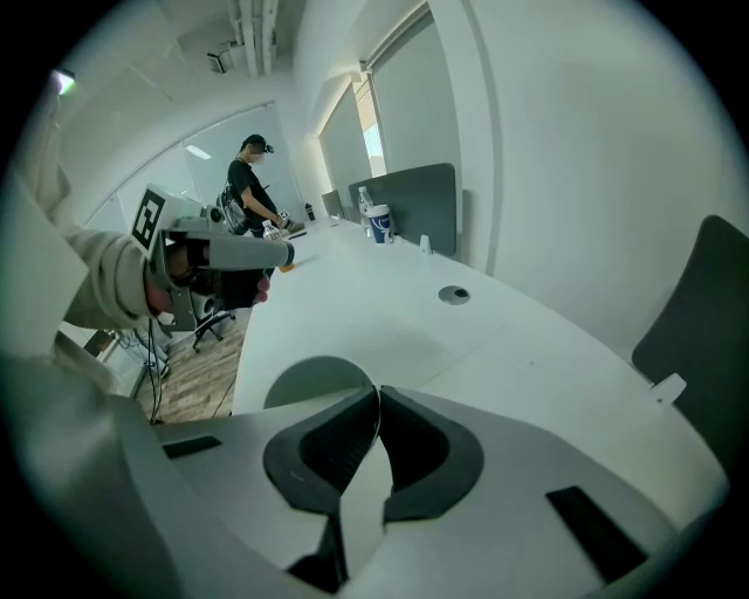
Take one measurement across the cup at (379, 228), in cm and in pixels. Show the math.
Actual span ≈ 14.4 cm
Opposite edges: (377, 205), (381, 243)
Apparent span = sqrt((381 - 377)^2 + (243 - 205)^2) = 38 px
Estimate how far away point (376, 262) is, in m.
0.56
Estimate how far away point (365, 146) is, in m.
0.94
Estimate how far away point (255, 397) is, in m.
0.24
